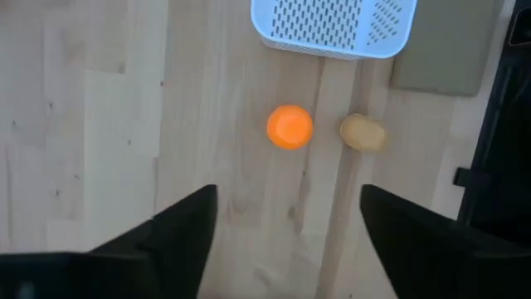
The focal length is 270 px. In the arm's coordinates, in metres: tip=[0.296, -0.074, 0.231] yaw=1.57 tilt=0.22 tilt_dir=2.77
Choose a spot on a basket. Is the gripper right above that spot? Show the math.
Basket: pixel (343, 29)
Spot straight below the gripper: (261, 141)
Offset right in the picture ≈ 0.101 m
Offset up in the picture ≈ 0.136 m
Picture right, in the arm's axes = (cos(yaw), sin(yaw)) = (cos(1.57), sin(1.57)) = (0.001, 1.000)
Picture up, in the arm's axes = (-sin(yaw), cos(yaw)) = (-1.000, 0.001)
Move = offset right × picture right + offset up × picture up = 0.101 × (0.001, 1.000) + 0.136 × (-1.000, 0.001) = (-0.136, 0.101) m
New position = tip + move = (0.296, -0.074) + (-0.136, 0.101) = (0.160, 0.027) m
Distance to move = √((-0.136)² + 0.101²) = 0.169 m
Lined up (within 0.02 m)? 0.169 ≥ 0.02, so no
